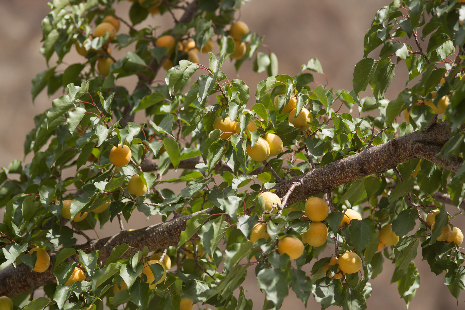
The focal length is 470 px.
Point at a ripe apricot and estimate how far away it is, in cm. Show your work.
Location: (151, 274)
Endpoints: (151, 259), (153, 288)
Size in the image = √((153 - 151)² + (288 - 259)²) = 29 px
True size ≈ 4.5 cm
Distance = focal length × true size / size in the image = 470 × 4.5 / 29 = 72.9 cm
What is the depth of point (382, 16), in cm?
63.6
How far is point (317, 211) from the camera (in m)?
0.648
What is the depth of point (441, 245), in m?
0.706
